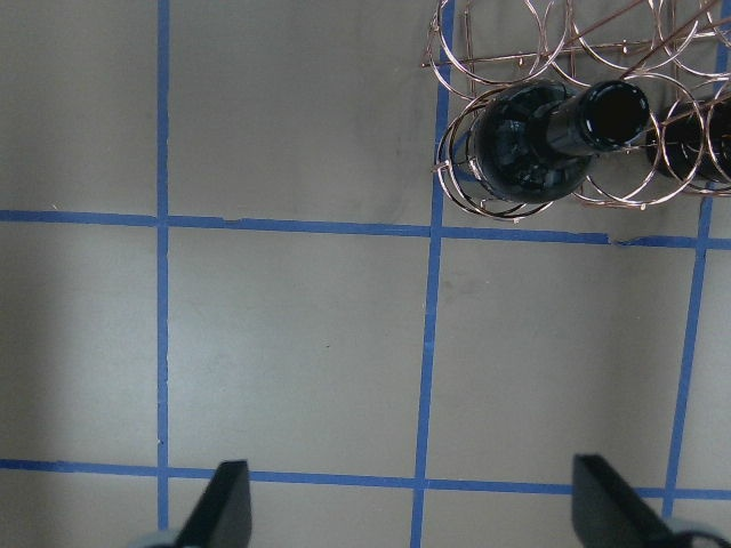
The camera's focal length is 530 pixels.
Tell me the up/down offset of the wine at (x=527, y=151) relative to the end effector's line of sight in the wrist image.
Options: up by 11.3 cm | down by 11.3 cm
up by 11.3 cm
How far apart sideways are the gripper tips and the wine at (x=527, y=151), and in what direction?
Options: left by 7.4 cm | right by 7.4 cm
right by 7.4 cm
6 cm forward along the gripper axis — would that still leave it short of the wine at (x=527, y=151)?
Options: No | Yes
Yes
